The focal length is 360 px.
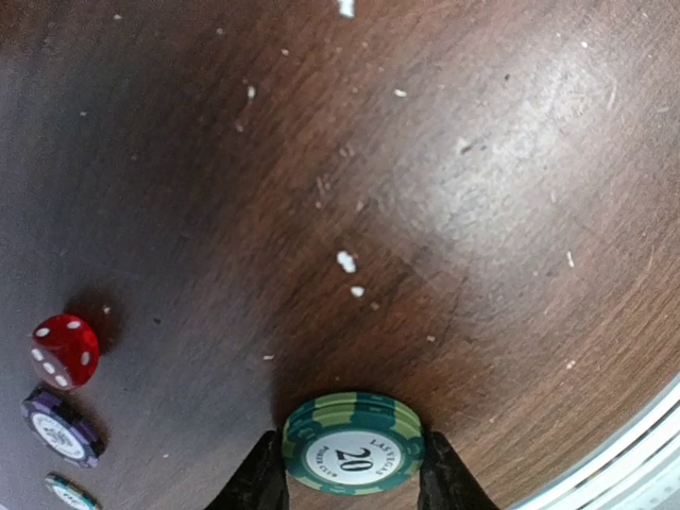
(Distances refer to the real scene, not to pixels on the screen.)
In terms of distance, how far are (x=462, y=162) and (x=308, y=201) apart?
3.1cm

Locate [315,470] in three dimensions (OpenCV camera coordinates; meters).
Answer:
(-0.009, 0.054, 0.084)

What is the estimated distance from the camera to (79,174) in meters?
0.07

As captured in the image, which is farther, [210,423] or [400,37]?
[210,423]

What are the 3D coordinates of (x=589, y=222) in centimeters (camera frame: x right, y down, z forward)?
(5.4, -1.0, 6.8)

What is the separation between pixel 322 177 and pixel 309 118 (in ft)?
0.04

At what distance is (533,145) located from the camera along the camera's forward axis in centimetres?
6.2

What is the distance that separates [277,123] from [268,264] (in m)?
0.03

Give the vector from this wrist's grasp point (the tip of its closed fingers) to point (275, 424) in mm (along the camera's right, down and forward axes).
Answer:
(-22, -7, 1)

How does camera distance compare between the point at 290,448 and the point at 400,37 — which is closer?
the point at 400,37

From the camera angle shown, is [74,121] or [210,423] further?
[210,423]

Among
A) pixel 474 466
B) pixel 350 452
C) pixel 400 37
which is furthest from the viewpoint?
pixel 474 466

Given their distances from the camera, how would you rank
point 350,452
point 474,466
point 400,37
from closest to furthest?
1. point 400,37
2. point 350,452
3. point 474,466

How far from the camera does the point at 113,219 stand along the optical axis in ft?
0.23

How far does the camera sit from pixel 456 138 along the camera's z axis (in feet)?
0.20

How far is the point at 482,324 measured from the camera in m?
0.08

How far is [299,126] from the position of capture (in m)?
0.06

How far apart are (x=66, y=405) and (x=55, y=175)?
8.9 centimetres

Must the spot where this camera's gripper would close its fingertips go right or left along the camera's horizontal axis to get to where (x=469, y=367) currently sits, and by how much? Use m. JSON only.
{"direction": "right", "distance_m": 0.029}

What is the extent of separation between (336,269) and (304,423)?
0.129 feet

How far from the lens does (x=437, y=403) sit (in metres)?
0.09

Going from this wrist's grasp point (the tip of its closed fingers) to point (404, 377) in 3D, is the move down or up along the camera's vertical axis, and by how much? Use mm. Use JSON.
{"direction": "up", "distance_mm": 25}

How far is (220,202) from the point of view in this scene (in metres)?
0.07

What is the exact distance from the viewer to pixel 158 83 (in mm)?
58

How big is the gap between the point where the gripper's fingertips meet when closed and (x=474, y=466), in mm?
46

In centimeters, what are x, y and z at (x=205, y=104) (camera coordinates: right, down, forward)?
(-2.7, -3.1, 6.0)

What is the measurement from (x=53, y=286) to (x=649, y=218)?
0.16 meters
